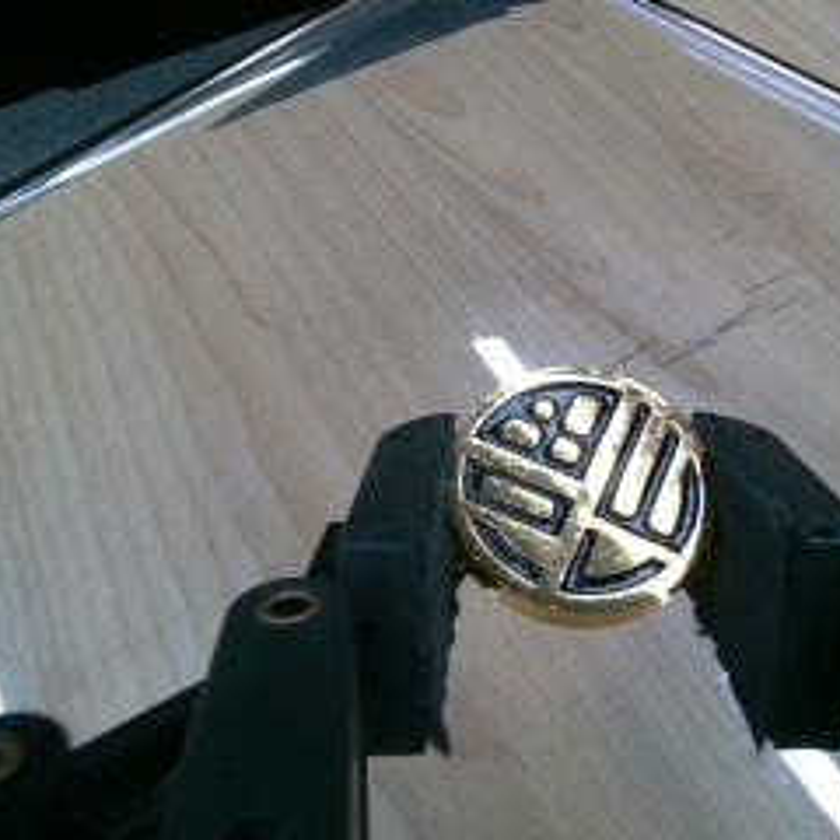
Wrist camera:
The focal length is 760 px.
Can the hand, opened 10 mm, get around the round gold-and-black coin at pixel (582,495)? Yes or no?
no

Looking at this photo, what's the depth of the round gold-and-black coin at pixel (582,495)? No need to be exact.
around 91 mm

